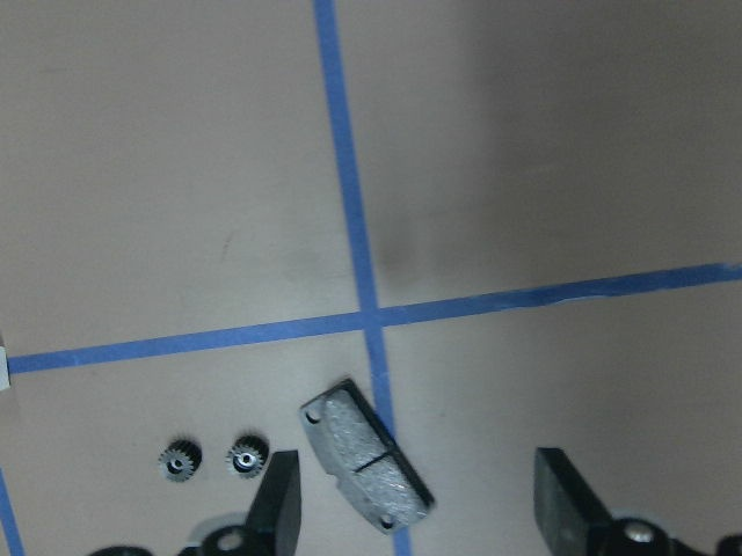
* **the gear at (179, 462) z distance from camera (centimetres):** 32
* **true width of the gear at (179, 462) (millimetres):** 26
